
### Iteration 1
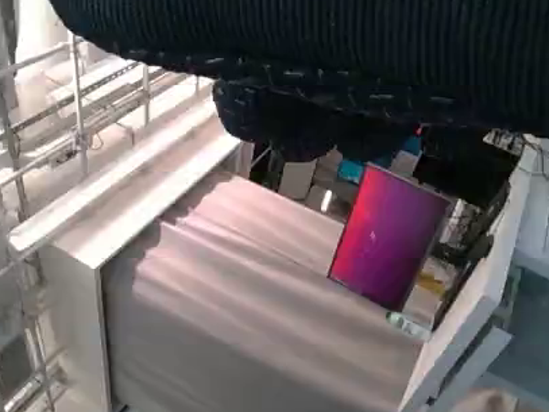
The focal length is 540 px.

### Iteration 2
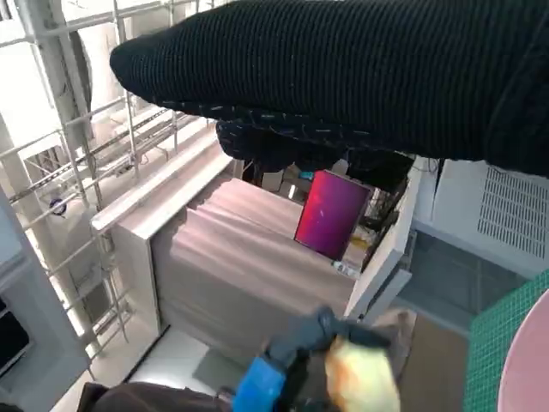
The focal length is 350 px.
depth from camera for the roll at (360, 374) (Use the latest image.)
25.3 cm from the camera.
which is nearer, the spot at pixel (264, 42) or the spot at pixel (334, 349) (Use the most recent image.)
The spot at pixel (264, 42) sits closer.
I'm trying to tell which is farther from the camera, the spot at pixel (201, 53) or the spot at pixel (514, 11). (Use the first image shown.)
The spot at pixel (201, 53), it's more distant.
